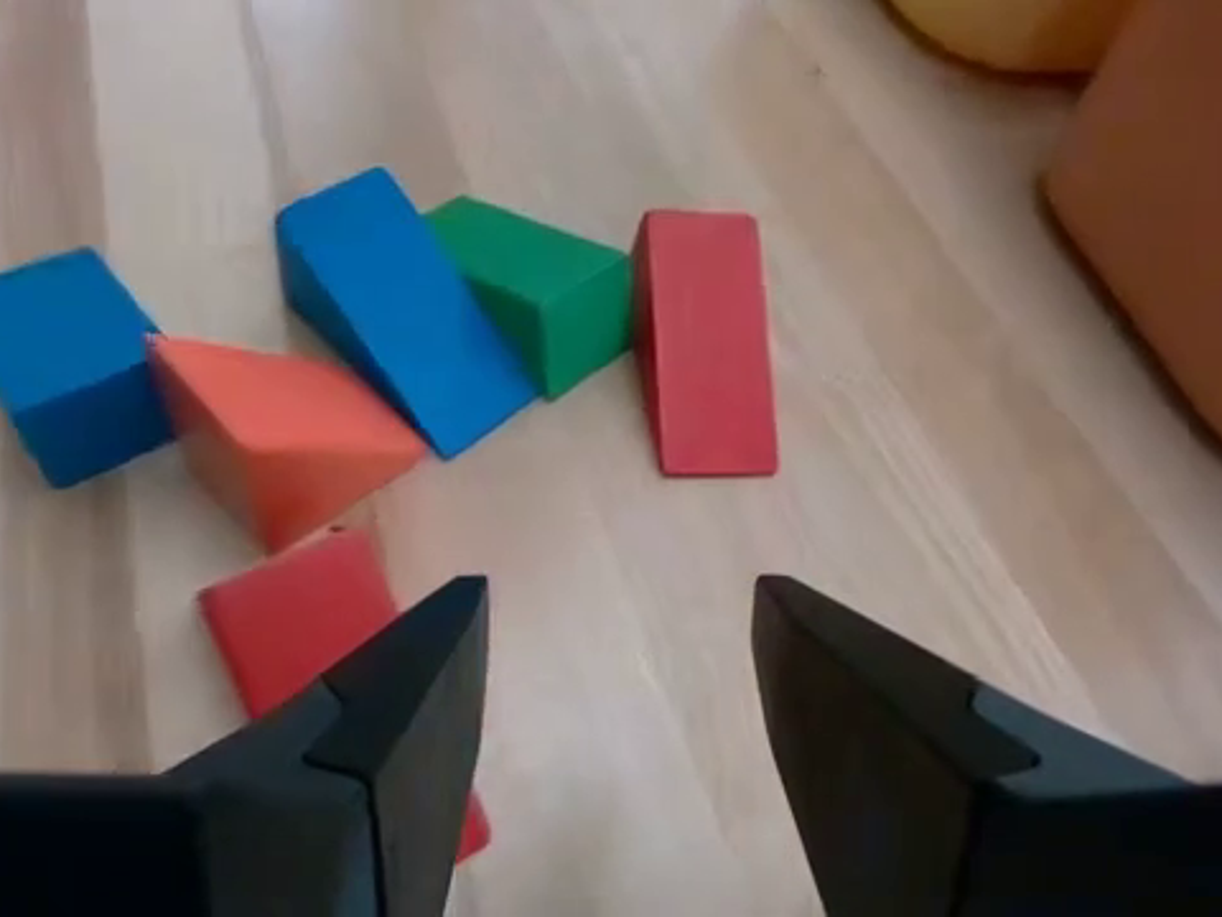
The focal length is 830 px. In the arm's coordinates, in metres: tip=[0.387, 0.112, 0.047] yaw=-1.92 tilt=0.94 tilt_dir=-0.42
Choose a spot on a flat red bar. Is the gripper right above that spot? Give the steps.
Flat red bar: pixel (703, 337)
Where the gripper would land: (571, 721)
Gap right in the picture ≈ 0.030 m
Gap up in the picture ≈ 0.087 m
Picture right, in the arm's axes = (cos(yaw), sin(yaw)) = (cos(-1.92), sin(-1.92)) = (-0.342, -0.940)
Picture up, in the arm's axes = (-sin(yaw), cos(yaw)) = (0.940, -0.342)
Move = gap right × picture right + gap up × picture up = 0.030 × (-0.342, -0.940) + 0.087 × (0.940, -0.342) = (0.072, -0.058) m
Goal = tip + move = (0.387, 0.112) + (0.072, -0.058) = (0.459, 0.054) m
Distance to move = √(0.072² + (-0.058)²) = 0.092 m
Lined up (within 0.02 m)? 0.092 ≥ 0.02, so no
